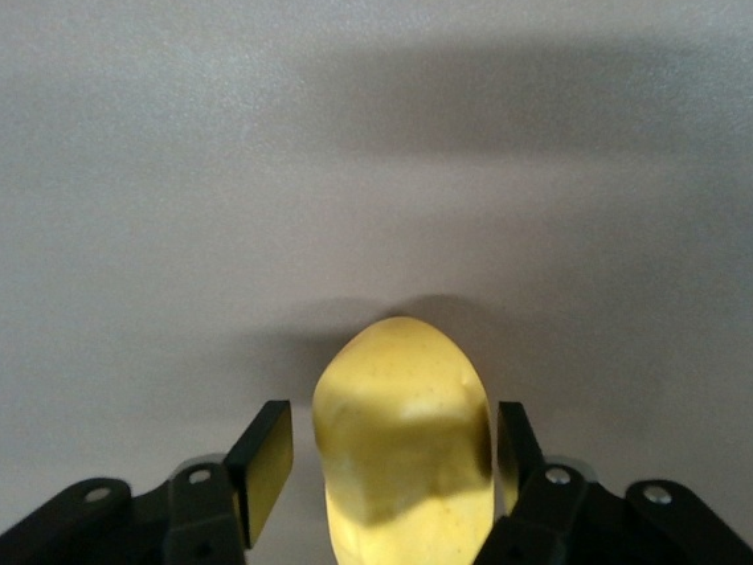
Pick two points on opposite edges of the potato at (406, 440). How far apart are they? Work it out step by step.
True size: about 4.8 cm
Edges: (317, 444), (492, 438)
Apparent size = sqrt((492 - 317)^2 + (444 - 438)^2) = 175 px
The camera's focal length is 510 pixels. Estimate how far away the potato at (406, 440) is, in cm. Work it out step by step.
Distance = focal length * true size / apparent size = 510 * 4.8 / 175 = 14.0 cm
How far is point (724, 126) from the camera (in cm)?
13.8
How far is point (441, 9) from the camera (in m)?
0.134
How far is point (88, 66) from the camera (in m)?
0.144
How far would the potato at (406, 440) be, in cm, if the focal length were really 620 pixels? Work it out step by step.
Distance = focal length * true size / apparent size = 620 * 4.8 / 175 = 17.0 cm
